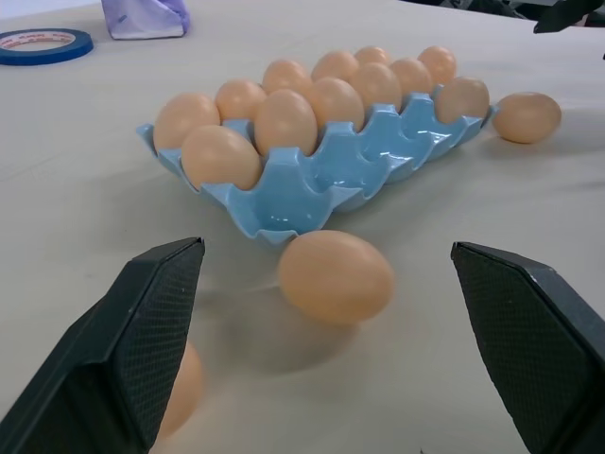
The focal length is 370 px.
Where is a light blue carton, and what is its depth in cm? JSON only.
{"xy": [299, 189], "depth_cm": 19.3}
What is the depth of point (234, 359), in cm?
14.0
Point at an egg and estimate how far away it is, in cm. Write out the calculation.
Pixel: (335, 276)
Endpoints: (282, 255), (388, 300)
Apparent size = √((388 - 282)² + (300 - 255)²) = 115 px
Real size ≈ 4.5 cm
Distance = focal length · real size / apparent size = 370 · 4.5 / 115 = 14.5 cm
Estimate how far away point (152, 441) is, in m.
0.069
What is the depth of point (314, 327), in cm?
15.2
